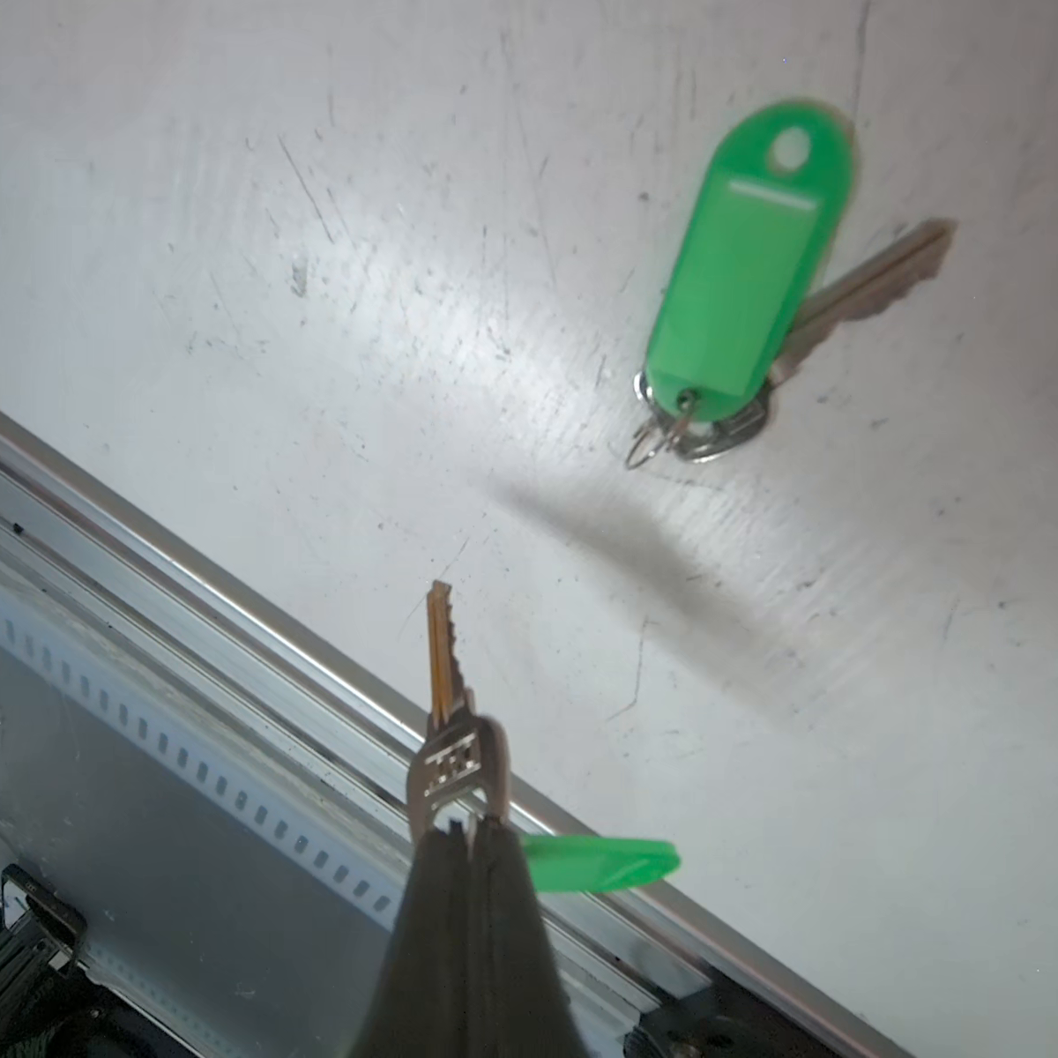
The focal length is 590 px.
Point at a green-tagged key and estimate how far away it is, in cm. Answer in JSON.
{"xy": [777, 182], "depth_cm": 9.7}
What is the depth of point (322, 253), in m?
0.135
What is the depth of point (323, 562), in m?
0.182
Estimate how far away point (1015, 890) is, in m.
0.147
